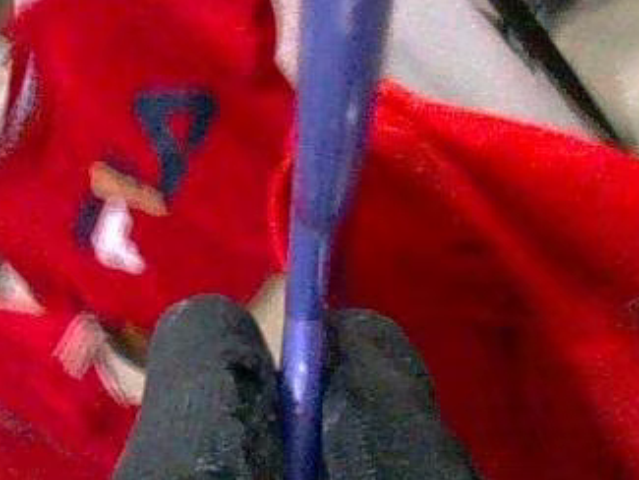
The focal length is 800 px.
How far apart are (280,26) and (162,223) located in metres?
0.243

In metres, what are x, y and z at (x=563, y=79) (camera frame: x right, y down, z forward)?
(0.255, -0.170, 0.890)

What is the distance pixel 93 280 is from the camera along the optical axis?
2.733 feet

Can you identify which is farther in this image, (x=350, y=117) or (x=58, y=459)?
(x=58, y=459)

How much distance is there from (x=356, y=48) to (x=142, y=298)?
0.799 meters

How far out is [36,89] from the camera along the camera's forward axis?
71.9cm

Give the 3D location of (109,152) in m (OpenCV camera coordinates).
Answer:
(-0.208, -0.086, 0.759)

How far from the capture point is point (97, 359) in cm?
65.3

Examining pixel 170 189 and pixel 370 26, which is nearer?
pixel 370 26

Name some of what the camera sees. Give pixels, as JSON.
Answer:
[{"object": "purple hanger", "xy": [339, 81]}]

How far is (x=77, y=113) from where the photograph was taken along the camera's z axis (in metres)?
0.732

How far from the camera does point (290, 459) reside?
71mm

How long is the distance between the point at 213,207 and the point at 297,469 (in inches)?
28.75

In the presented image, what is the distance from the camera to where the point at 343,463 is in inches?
2.62

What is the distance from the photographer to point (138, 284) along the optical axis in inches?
33.04

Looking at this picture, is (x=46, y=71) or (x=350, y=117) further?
(x=46, y=71)

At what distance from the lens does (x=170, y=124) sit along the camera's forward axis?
73.7 cm

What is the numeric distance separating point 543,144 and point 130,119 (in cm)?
60.1
